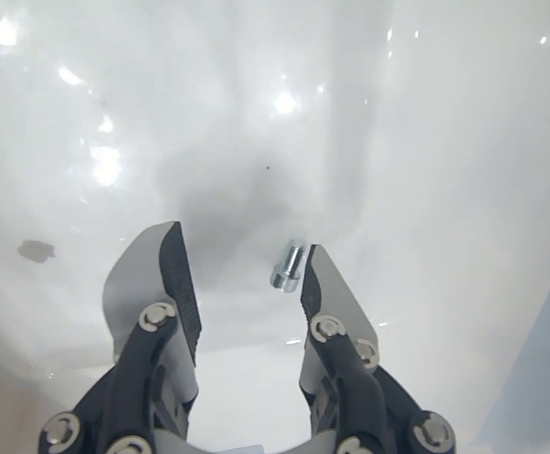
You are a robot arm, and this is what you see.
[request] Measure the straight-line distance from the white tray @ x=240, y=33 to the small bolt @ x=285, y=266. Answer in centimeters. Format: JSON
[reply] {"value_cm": 9.3}
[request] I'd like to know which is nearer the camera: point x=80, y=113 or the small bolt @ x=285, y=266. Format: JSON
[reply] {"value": "point x=80, y=113"}
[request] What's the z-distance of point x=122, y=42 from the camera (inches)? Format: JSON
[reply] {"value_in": 3.5}
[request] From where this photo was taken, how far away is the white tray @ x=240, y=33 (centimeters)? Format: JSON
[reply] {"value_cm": 9.6}
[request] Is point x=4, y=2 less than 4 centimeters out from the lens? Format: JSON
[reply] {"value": false}
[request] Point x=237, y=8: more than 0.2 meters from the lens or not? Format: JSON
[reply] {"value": false}
